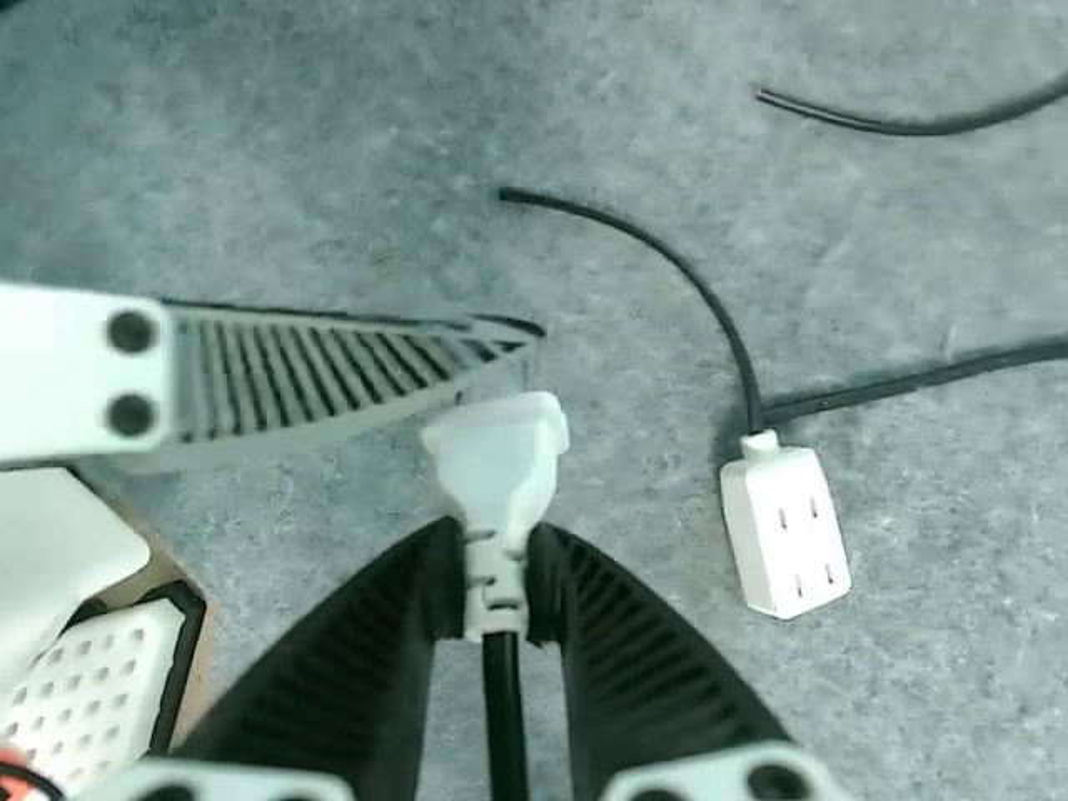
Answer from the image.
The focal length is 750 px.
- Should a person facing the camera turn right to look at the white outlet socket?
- no
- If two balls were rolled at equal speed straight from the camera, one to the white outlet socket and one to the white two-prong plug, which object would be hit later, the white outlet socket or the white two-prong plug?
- the white outlet socket
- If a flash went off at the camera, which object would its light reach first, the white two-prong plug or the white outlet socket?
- the white two-prong plug
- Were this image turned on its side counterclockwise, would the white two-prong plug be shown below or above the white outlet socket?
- below
